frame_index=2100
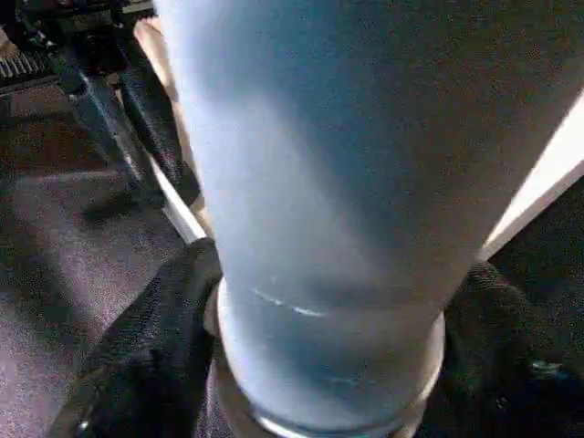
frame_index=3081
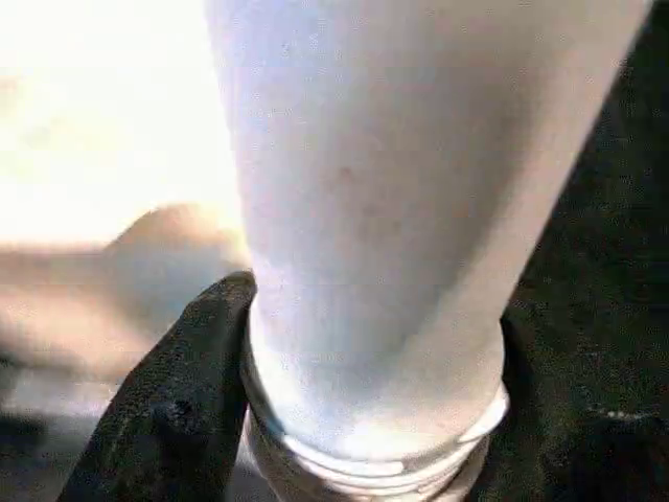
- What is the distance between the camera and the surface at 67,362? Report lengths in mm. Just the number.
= 175
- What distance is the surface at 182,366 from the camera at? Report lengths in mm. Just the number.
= 70
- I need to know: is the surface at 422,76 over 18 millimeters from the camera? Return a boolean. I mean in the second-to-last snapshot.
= True
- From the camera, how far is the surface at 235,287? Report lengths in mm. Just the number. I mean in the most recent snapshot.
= 91
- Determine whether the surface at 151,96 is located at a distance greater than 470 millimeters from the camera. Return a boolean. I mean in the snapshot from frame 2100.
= False
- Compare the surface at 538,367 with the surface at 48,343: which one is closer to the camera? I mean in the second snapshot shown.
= surface at 538,367
